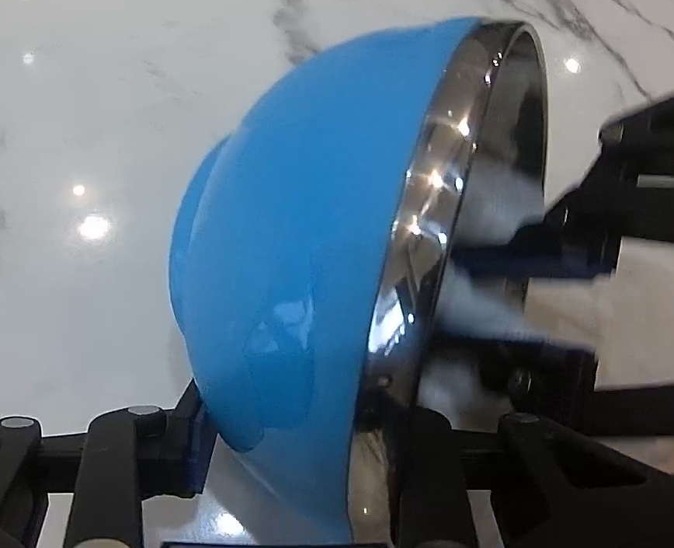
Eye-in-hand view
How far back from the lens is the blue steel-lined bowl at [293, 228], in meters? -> 0.090 m
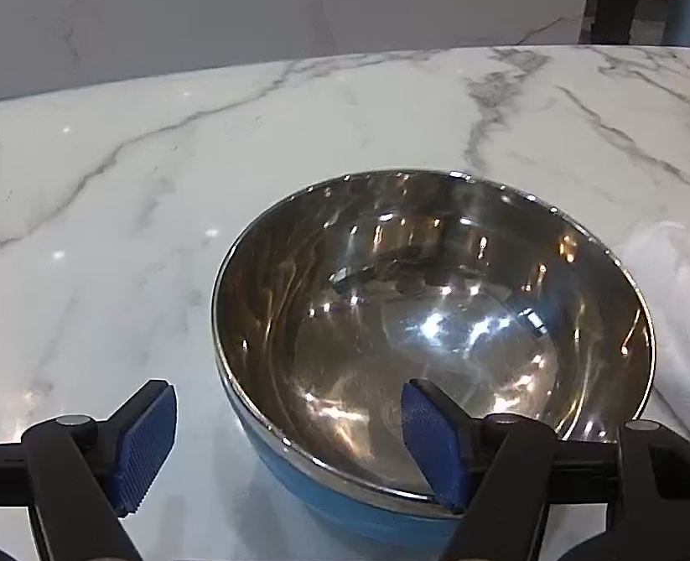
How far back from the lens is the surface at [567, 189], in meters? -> 0.332 m
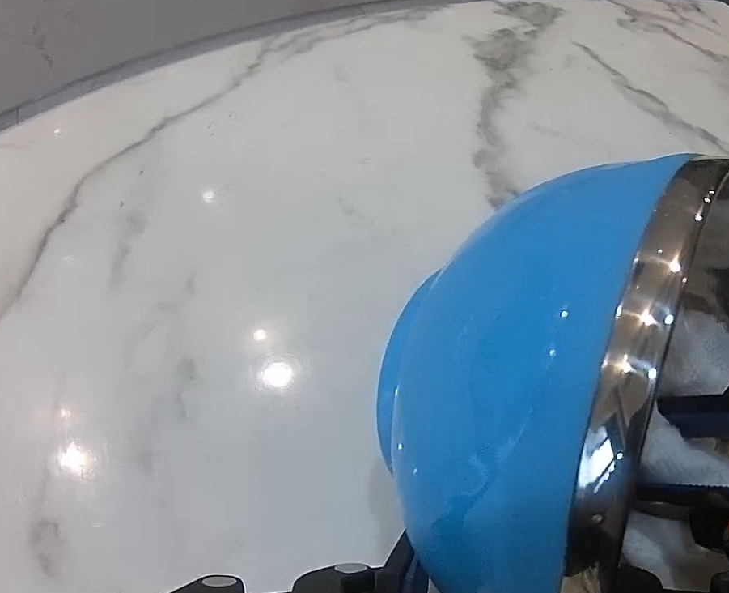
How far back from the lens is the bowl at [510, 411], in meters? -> 0.085 m
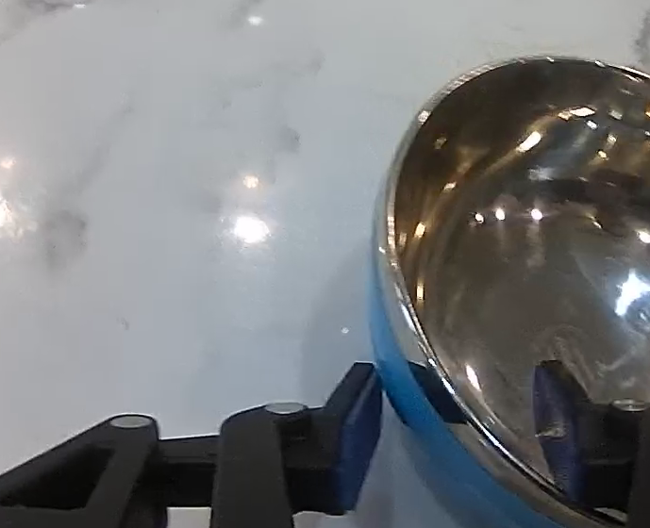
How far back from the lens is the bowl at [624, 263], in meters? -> 0.168 m
